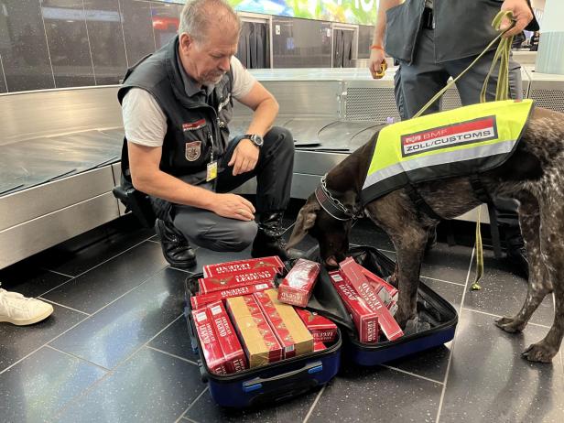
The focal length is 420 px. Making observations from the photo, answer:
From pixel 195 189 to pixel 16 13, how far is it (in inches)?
94.3

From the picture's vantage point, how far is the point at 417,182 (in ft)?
4.95

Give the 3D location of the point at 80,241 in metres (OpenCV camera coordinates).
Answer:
(-1.33, 0.20, 2.80)

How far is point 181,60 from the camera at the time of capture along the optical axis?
73.7 inches

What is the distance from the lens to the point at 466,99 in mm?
2018

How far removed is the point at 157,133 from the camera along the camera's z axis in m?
1.86

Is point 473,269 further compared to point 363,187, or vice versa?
point 473,269

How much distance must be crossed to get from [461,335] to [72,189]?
2168mm

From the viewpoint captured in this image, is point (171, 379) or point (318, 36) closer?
point (171, 379)

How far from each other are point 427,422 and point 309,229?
2.78ft

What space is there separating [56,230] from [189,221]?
886 mm

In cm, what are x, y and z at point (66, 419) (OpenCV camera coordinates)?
(-74, 71, 145)

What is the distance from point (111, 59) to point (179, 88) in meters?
2.48

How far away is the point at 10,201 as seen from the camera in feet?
7.04

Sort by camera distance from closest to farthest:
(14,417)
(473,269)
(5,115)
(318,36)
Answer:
(14,417) < (473,269) < (5,115) < (318,36)

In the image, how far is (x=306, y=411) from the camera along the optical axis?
1456 mm

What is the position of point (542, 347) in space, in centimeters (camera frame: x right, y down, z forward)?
(100, 52, 163)

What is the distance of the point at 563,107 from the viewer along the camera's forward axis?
2.83 m

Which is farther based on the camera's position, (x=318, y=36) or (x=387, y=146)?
(x=318, y=36)

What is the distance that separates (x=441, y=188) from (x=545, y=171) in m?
0.34

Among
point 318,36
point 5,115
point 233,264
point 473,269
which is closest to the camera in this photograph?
point 233,264

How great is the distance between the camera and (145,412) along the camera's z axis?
4.80ft

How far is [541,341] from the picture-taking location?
5.40 feet
